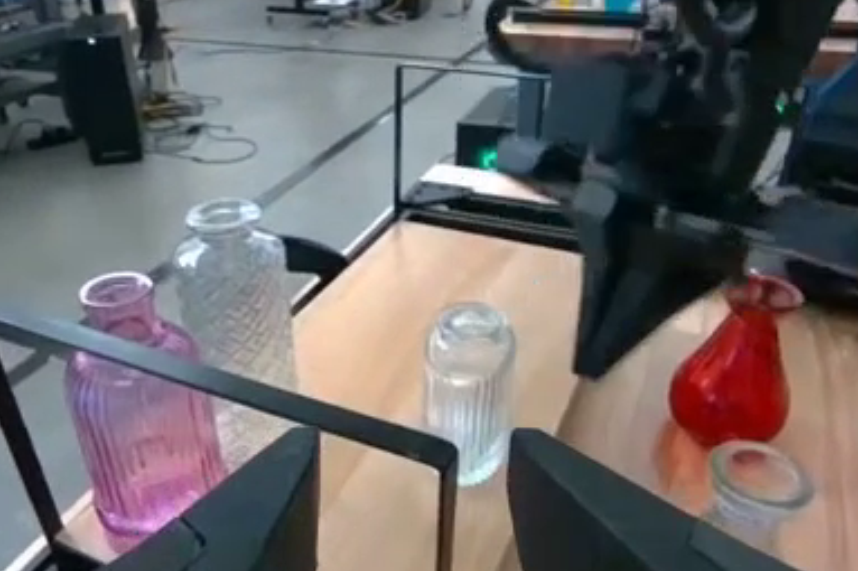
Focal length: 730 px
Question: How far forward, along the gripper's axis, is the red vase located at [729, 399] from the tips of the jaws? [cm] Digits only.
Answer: 29.9

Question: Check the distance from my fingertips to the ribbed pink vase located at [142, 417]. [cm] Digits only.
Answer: 21.8

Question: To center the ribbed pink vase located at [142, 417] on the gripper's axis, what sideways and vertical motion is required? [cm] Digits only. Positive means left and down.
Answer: [10.1, 8.0]

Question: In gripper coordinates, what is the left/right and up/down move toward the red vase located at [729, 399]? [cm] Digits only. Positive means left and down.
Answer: [-21.1, 12.9]

